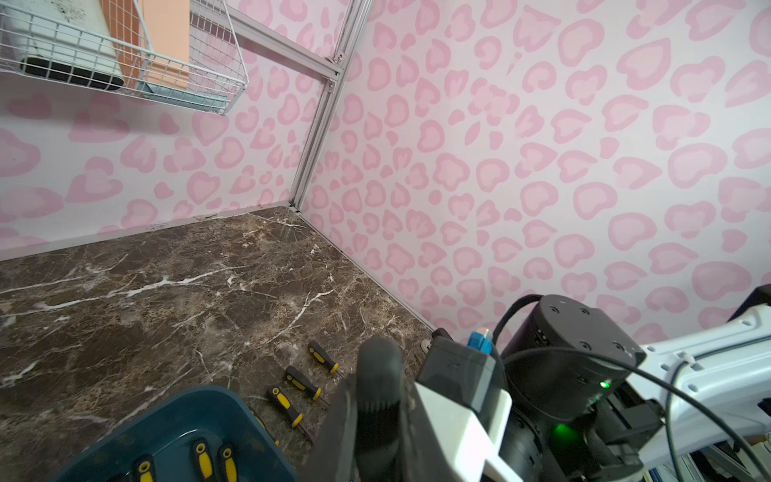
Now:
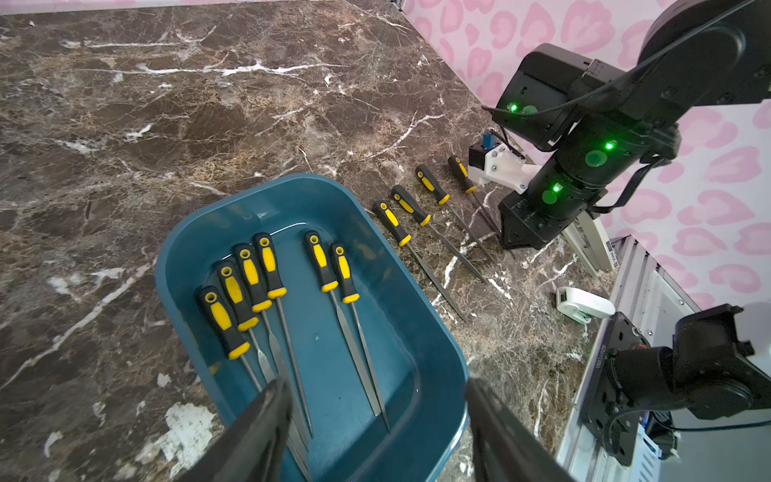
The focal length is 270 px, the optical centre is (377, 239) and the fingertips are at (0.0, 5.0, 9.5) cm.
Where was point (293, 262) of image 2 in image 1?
[176, 477]
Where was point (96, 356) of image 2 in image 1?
out of view
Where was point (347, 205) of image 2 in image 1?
[235, 409]
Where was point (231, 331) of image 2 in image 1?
out of view
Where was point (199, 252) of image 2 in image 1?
out of view
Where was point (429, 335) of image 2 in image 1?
out of view
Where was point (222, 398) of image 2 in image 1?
out of view
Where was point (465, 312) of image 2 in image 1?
out of view
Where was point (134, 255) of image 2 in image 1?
out of view
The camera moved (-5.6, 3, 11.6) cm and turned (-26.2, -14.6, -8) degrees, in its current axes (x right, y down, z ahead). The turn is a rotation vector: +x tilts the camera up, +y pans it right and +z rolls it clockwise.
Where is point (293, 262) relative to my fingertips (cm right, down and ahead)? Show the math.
Match in image 1: (176, 477)
Lens distortion: small, but non-square pixels can throw off triangulation
Estimated depth ≈ 27.5 cm
Right of the camera ≈ -8.4 cm
Down from the camera ≈ 2.2 cm
From the fingertips = (right, down, depth) − fingertips = (-8.4, 2.2, 27.5) − (0.0, 5.0, 9.5) = (-8.4, -2.8, 18.0) cm
Would the fingertips close on that exact spot? no
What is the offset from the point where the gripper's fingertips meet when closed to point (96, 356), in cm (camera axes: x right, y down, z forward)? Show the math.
Match in image 1: out of view, so can't triangulate
Estimated depth ≈ 19.9 cm
Right of the camera ≈ -20.8 cm
Down from the camera ≈ 8.1 cm
From the fingertips = (right, down, depth) − fingertips = (-20.8, 8.1, 19.9) − (0.0, 5.0, 9.5) = (-20.8, 3.1, 10.4) cm
Would the fingertips close on that exact spot? no
